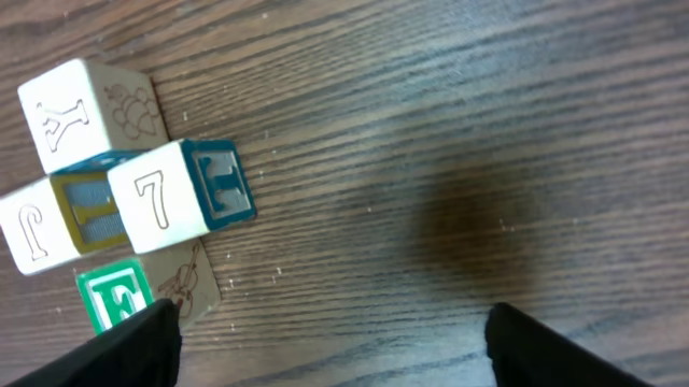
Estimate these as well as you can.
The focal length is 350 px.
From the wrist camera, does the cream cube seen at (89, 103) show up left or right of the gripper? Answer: left
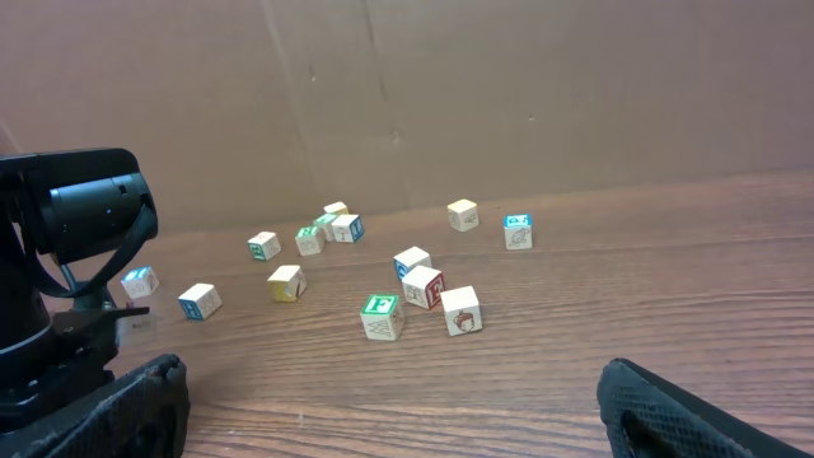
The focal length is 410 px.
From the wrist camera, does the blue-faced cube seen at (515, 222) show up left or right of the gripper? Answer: right
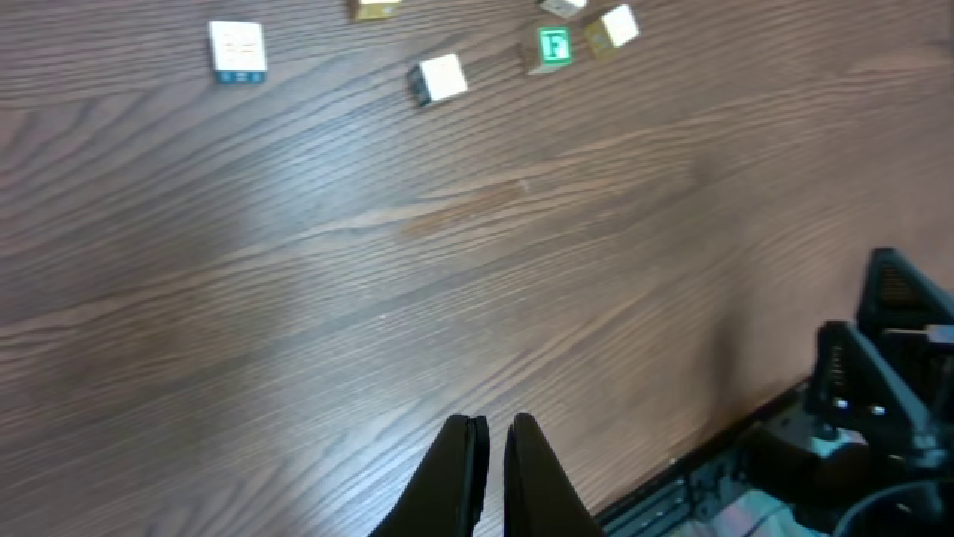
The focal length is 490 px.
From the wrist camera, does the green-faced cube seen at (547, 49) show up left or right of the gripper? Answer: right
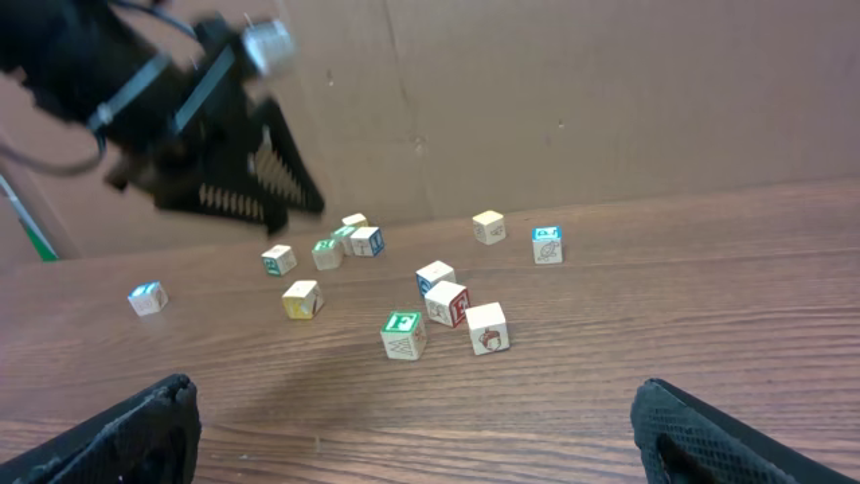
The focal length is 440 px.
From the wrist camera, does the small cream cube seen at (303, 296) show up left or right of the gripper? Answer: left
